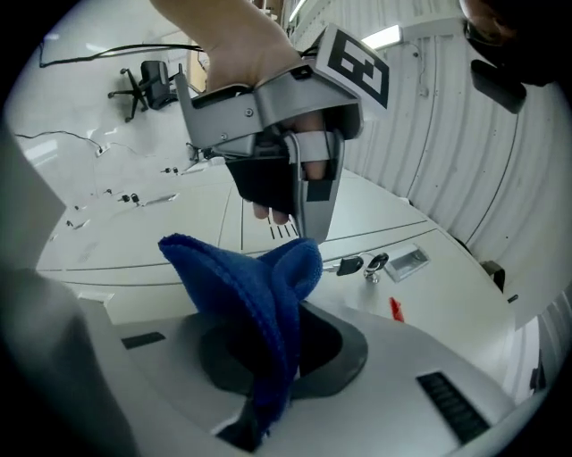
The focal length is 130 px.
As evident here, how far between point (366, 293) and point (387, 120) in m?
1.935

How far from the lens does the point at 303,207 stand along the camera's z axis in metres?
0.104

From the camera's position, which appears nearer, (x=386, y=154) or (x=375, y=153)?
(x=386, y=154)

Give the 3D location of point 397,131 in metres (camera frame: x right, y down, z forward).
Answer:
(1.184, -1.042, 1.019)

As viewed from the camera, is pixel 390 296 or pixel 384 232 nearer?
pixel 390 296

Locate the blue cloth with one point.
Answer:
[260,295]

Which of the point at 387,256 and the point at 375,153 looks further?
the point at 375,153

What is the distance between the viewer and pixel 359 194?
32.8cm

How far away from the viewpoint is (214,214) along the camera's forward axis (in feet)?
0.756

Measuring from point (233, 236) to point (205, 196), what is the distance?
0.182 meters

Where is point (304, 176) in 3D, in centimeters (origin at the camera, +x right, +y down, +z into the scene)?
(1.3, -3.8, 9.5)

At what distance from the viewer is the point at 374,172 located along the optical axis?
1495 mm

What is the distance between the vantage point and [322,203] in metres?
0.103

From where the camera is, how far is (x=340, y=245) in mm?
179

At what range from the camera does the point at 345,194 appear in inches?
12.54

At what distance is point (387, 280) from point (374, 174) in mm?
1863

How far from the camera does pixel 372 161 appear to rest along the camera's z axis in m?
1.481

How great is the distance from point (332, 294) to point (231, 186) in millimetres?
341
